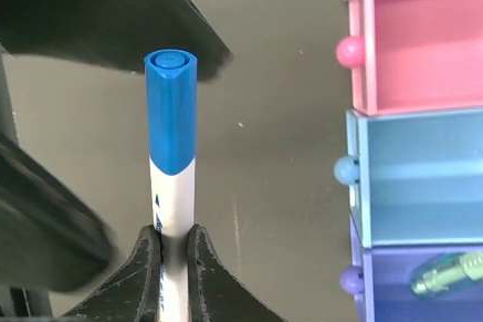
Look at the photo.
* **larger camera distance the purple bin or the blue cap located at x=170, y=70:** the purple bin
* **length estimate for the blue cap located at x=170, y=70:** 3.2 cm
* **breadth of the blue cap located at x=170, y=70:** 1.2 cm
